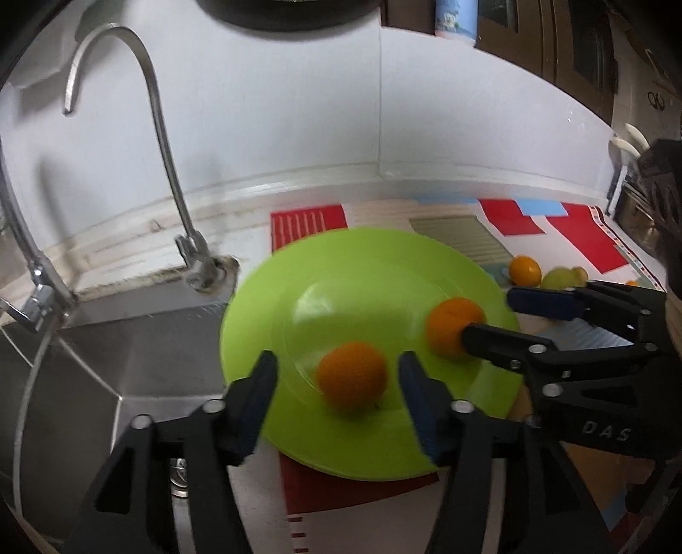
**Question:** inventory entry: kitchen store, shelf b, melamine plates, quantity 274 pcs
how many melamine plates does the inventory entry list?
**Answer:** the entry lists 274 pcs of melamine plates.

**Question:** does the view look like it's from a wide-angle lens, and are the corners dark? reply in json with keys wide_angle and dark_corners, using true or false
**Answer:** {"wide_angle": true, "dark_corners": true}

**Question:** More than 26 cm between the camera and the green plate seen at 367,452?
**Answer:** No

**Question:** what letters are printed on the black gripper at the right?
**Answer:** the letters on it read DAS.

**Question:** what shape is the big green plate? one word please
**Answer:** round

